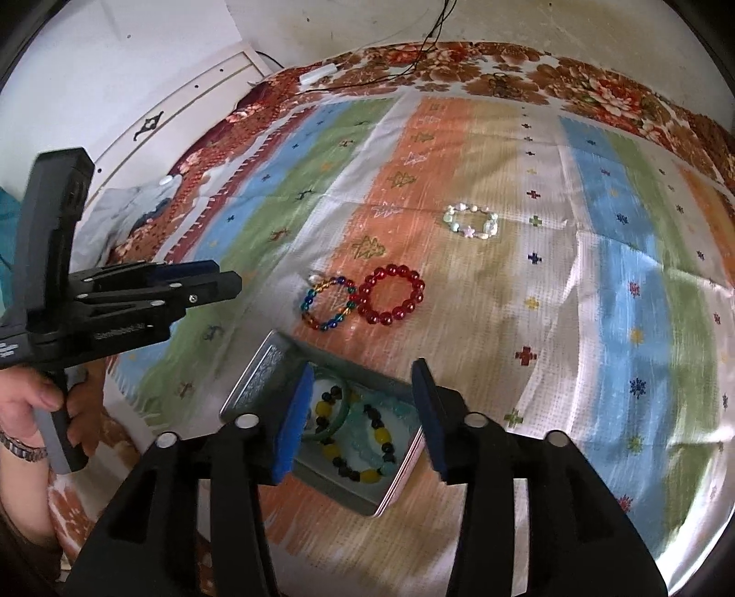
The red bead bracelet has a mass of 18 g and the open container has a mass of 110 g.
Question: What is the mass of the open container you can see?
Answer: The open container has a mass of 110 g.

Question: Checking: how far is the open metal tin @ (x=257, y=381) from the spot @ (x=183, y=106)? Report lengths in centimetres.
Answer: Approx. 108.3 centimetres

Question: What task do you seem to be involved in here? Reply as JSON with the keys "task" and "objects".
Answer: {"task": "sorting bracelets between a container and the cloth", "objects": ["bracelets", "container"]}

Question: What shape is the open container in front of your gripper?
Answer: Rectangular, with rounded corners

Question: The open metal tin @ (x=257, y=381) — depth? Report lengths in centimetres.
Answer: Approx. 21.5 centimetres

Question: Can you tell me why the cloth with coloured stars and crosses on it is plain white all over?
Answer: It isn't plain white; it has coloured stripes, including blue, green and orange.

